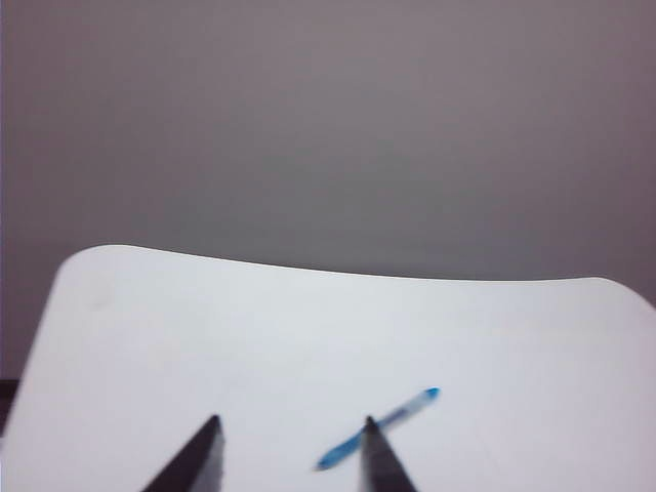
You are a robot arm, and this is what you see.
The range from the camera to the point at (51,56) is 619 millimeters.
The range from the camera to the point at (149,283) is 424 millimeters.
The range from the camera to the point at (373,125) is 771 millimeters.
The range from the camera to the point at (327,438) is 338 millimeters.
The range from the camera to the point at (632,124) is 871 millimeters.
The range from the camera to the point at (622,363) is 507 millimeters.
